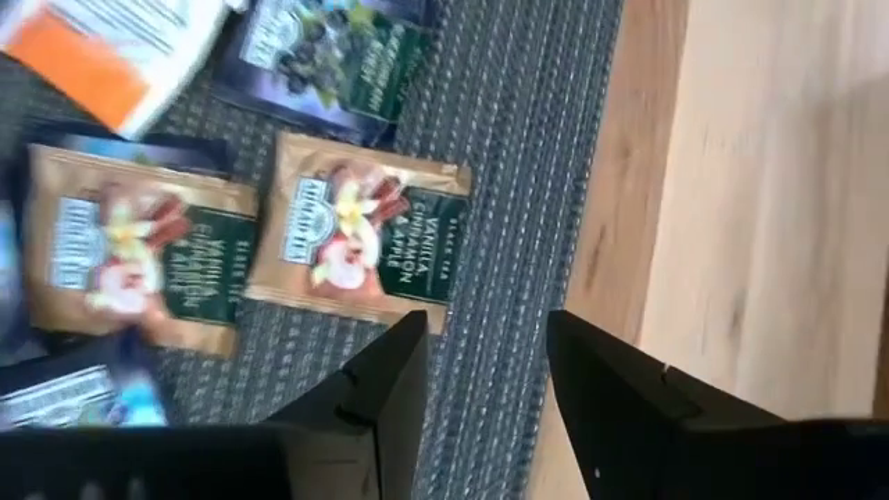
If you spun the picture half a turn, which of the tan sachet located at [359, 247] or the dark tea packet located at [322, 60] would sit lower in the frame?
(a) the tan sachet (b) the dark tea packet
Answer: b
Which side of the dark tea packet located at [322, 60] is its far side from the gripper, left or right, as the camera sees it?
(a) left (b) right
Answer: a
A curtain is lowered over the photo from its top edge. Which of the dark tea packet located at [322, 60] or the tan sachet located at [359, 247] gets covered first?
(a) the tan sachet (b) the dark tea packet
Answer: b
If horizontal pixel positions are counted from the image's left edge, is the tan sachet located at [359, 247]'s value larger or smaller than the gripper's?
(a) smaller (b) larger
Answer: a
